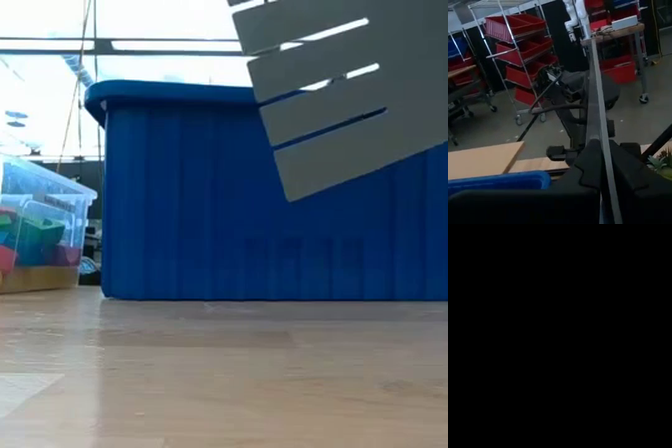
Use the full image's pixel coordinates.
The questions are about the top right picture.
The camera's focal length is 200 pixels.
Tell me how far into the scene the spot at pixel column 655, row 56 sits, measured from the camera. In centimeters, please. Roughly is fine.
391
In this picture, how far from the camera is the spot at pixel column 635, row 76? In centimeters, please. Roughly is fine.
323
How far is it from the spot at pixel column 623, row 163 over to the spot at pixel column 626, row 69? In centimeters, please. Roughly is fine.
337
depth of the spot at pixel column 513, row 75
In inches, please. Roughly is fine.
118
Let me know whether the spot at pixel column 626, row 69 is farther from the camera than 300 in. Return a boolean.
False
